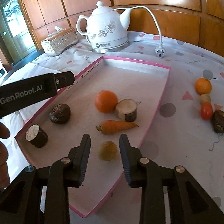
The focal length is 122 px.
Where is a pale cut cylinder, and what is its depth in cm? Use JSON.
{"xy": [127, 109], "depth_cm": 17.6}
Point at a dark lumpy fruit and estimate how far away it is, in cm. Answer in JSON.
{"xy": [60, 113], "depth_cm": 20.3}
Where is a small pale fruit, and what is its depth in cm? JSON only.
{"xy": [205, 98], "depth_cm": 16.9}
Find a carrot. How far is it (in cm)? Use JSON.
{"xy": [119, 126], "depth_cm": 17.5}
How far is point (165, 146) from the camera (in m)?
0.151
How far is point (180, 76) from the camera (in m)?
0.238
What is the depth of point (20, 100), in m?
0.066
